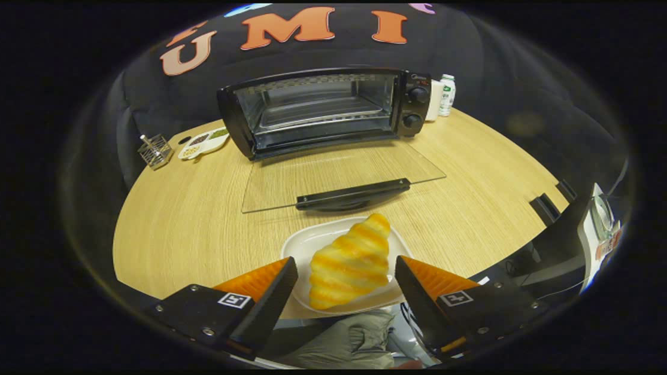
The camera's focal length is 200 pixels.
### What's the range from the camera to the surface at 396,205?
0.282 metres

### Nearer to camera: the surface at 297,185, or the surface at 302,309?
the surface at 302,309

### Which is nearer to the camera, would you say: the surface at 320,128 or the surface at 242,96?
the surface at 242,96

### What's the camera's distance to the surface at 340,166?
0.358 metres

### how far away is the surface at 425,170 from the camera in this shot
0.330 metres

### Tell me the distance between the surface at 302,309 and the surface at 320,128.
0.330 metres

